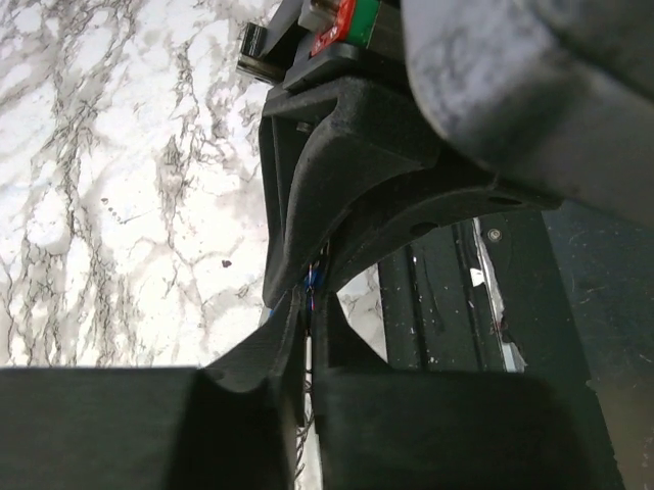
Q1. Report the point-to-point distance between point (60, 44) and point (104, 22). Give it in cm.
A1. 6.2 centimetres

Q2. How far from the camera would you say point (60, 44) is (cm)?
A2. 51.4 centimetres

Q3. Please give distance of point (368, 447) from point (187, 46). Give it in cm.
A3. 56.2 centimetres

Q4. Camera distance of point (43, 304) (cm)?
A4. 37.6 centimetres

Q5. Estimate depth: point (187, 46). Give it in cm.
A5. 49.1 centimetres

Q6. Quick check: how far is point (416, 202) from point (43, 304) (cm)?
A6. 40.6 centimetres

